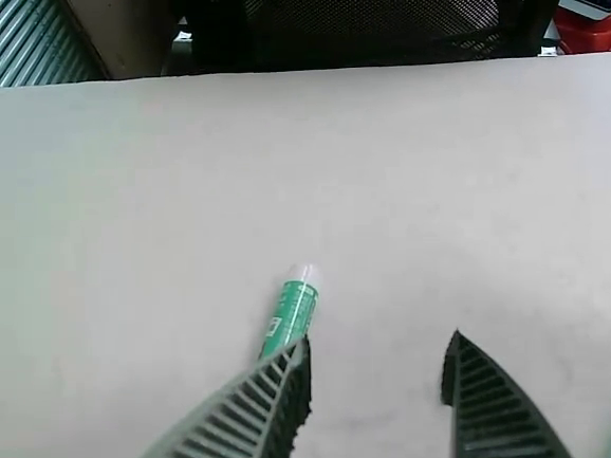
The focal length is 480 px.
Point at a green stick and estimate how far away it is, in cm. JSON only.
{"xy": [291, 315], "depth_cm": 23.7}
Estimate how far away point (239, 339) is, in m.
0.249
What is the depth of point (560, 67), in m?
0.385
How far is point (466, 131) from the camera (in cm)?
34.3
